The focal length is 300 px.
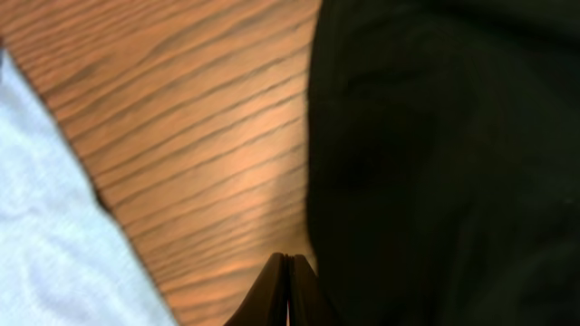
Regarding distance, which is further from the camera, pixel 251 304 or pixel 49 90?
pixel 49 90

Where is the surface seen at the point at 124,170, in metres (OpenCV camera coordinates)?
(-0.084, 0.005, 0.150)

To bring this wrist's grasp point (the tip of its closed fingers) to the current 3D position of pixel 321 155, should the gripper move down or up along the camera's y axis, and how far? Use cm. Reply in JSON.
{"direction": "up", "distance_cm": 3.8}

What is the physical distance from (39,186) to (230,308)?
12.0 centimetres

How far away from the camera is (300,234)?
0.477 feet

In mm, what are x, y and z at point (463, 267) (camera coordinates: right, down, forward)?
(85, 51, 140)

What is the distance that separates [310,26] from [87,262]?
16.7 cm

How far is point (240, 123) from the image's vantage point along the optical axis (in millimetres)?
143

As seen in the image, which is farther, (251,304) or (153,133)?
(153,133)

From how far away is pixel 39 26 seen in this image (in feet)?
0.484

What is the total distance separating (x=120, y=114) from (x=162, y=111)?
23 millimetres

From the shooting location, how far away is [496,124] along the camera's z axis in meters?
0.134

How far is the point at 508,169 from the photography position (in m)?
0.135

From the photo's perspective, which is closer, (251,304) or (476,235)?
(251,304)

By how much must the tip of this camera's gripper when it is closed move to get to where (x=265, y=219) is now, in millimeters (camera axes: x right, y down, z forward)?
(-11, -6, 52)

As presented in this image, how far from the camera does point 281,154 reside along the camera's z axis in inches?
5.63

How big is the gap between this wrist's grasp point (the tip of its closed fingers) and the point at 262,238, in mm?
54

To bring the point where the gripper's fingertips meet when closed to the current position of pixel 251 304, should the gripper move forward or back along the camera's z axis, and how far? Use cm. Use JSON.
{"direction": "back", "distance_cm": 3.4}

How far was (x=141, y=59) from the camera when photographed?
145mm

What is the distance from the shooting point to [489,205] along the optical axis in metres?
0.137

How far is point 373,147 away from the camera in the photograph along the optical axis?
0.457 feet

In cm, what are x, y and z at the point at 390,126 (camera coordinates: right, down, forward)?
(4.8, -1.7, 13.8)

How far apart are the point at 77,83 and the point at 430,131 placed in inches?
6.94

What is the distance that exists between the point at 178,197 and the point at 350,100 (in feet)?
0.322

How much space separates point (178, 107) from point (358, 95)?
0.287 feet
